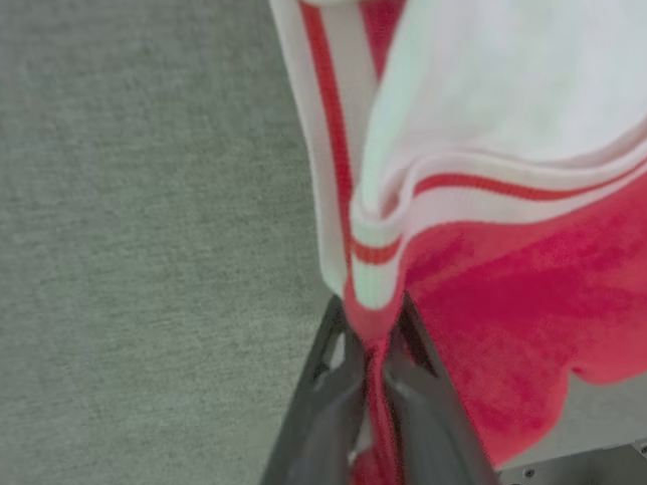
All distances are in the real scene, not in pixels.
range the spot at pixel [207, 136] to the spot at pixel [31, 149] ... 4 centimeters
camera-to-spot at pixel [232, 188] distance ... 11 centimeters
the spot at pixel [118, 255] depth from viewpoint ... 12 centimeters
